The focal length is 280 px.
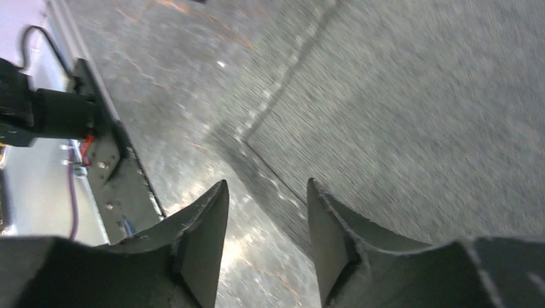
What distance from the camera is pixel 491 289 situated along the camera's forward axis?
0.102 feet

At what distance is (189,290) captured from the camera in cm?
7.7

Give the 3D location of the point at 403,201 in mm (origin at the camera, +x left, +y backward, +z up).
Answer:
(-76, -164, -28)

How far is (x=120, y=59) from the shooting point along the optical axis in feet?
1.191

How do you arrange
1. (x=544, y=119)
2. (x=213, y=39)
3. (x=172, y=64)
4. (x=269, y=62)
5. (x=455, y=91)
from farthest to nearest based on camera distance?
(x=172, y=64) → (x=213, y=39) → (x=269, y=62) → (x=455, y=91) → (x=544, y=119)

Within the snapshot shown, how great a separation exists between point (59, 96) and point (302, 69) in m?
0.319

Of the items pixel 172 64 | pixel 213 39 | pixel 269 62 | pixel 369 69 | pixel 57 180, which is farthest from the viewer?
pixel 57 180

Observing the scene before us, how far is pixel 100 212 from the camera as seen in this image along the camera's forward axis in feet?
1.234

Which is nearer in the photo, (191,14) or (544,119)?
(544,119)

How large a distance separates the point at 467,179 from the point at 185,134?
237 millimetres

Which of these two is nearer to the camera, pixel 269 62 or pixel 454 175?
pixel 454 175

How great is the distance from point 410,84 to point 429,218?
0.254ft

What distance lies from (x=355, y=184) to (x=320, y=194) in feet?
0.231

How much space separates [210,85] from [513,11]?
8.56 inches

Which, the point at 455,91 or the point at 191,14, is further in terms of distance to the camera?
the point at 191,14

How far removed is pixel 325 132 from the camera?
197mm

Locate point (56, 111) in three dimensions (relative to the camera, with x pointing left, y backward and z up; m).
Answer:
(0.263, -0.339, 0.052)

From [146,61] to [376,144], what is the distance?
0.280 metres

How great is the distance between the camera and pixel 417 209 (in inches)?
6.27

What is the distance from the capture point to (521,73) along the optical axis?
137 millimetres

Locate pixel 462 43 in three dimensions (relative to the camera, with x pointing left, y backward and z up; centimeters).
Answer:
(-10.2, -15.1, 5.9)

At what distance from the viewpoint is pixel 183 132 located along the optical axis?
0.939ft

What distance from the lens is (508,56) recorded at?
14.0 centimetres
